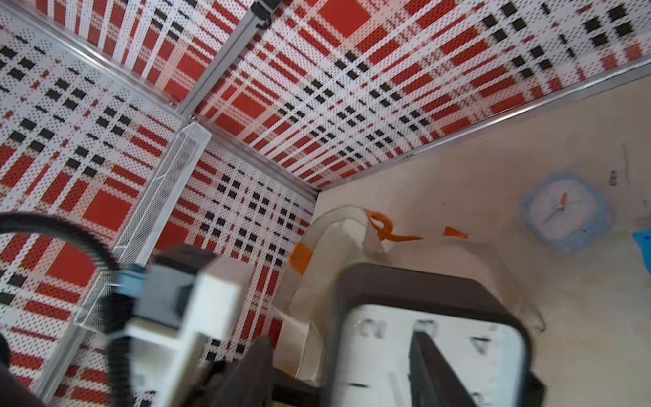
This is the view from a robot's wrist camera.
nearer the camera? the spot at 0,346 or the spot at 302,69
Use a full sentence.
In the comparison between the spot at 0,346 and the spot at 302,69, the closer to the camera is the spot at 0,346.
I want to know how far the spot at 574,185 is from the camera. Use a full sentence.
The spot at 574,185 appears at a camera distance of 47.1 cm.
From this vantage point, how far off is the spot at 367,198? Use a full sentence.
From the viewpoint of this photo, the spot at 367,198 is 84.0 cm away.
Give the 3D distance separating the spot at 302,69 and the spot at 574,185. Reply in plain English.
Straight-line distance, the spot at 302,69 to the spot at 574,185: 51.6 cm.
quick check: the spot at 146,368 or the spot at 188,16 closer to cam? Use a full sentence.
Out of the spot at 146,368 and the spot at 188,16, closest to the camera is the spot at 146,368.
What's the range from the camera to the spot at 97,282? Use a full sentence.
The scene depth at the spot at 97,282 is 66.5 cm.
